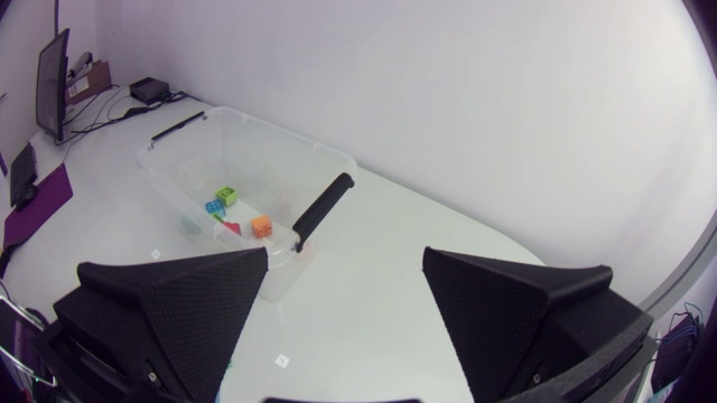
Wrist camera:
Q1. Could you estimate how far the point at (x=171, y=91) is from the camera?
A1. approximately 857 millimetres

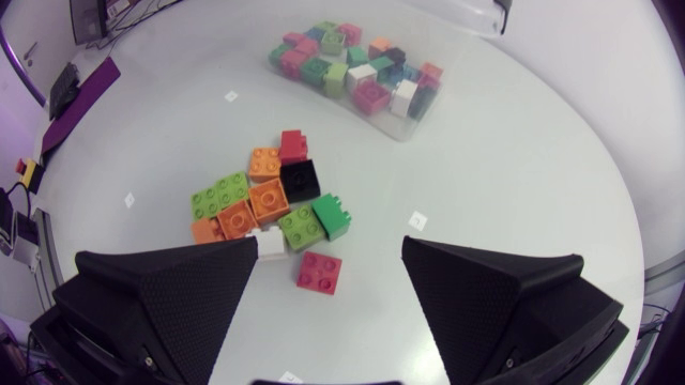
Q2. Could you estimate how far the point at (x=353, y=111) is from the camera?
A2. approximately 277 millimetres

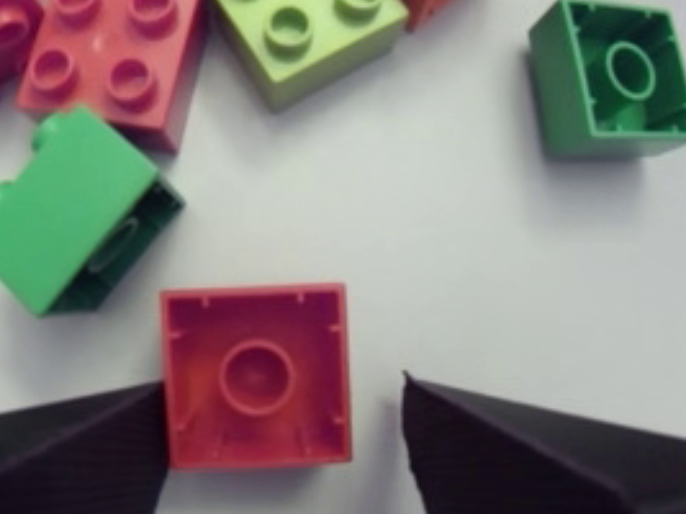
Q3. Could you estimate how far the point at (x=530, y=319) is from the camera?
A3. approximately 126 millimetres

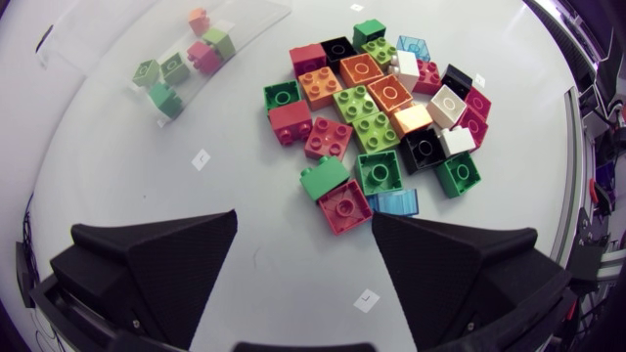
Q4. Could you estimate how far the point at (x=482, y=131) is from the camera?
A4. approximately 165 millimetres

